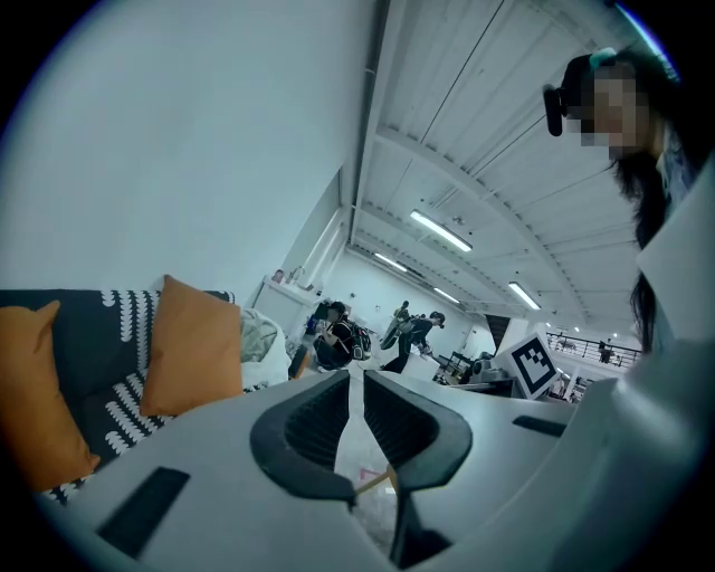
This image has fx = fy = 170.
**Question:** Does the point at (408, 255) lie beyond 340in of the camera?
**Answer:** no

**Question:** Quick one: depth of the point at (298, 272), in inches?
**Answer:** about 78in

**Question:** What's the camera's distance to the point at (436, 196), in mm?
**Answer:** about 2242mm

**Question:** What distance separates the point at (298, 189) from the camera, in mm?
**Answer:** about 1211mm

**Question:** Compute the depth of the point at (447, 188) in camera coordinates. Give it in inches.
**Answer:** about 78in

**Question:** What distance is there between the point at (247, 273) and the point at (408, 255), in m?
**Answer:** about 4.11m

